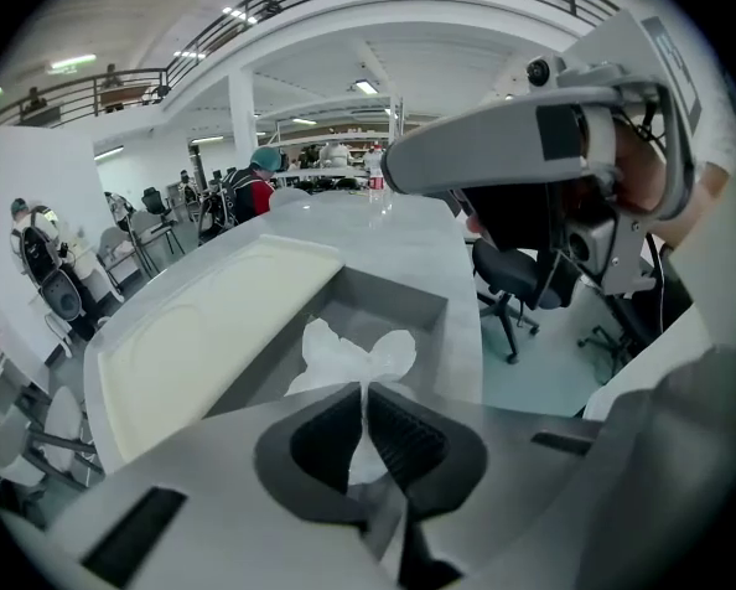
Find the cream lid. Give the pixel, then the depth in cm. Format: JSON
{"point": [201, 337], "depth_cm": 12}
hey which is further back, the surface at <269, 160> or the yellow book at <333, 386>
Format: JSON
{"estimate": null}
